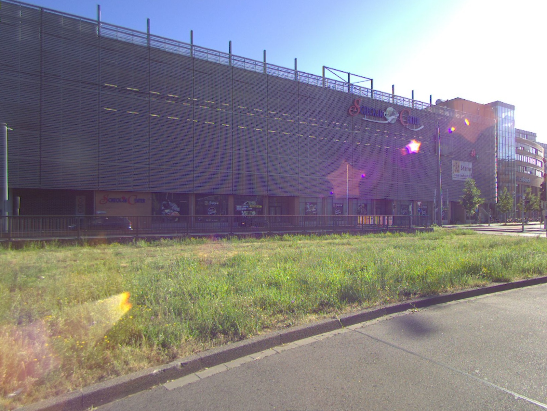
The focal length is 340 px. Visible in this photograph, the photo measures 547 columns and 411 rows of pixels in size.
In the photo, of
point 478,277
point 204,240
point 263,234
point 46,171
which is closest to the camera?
point 478,277

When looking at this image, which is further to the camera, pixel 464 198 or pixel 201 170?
pixel 464 198

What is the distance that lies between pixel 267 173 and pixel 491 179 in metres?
58.0

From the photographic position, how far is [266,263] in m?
9.11

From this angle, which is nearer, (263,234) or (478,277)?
(478,277)

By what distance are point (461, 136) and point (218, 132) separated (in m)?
55.2

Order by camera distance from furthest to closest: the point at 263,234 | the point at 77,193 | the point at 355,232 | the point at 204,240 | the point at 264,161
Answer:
1. the point at 264,161
2. the point at 77,193
3. the point at 355,232
4. the point at 263,234
5. the point at 204,240

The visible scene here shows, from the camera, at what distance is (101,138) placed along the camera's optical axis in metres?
40.6

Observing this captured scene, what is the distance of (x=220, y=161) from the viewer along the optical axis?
1839 inches

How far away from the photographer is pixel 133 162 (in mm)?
41813

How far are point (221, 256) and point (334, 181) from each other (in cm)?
4749

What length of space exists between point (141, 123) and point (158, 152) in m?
3.81

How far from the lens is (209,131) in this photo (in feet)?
151

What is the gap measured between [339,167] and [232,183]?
63.9 feet

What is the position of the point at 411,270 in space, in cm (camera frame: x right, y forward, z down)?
(286, 676, 129)

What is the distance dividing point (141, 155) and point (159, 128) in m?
3.94

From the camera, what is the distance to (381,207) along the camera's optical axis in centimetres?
6348

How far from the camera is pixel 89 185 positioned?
39.8m

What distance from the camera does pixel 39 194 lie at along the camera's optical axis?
1559 inches

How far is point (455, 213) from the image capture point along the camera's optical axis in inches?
2852

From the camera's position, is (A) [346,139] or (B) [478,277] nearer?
(B) [478,277]

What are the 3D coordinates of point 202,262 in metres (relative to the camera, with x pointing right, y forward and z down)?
(-1.94, 9.48, 1.53)

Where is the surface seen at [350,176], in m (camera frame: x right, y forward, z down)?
(13.14, 56.66, -4.72)
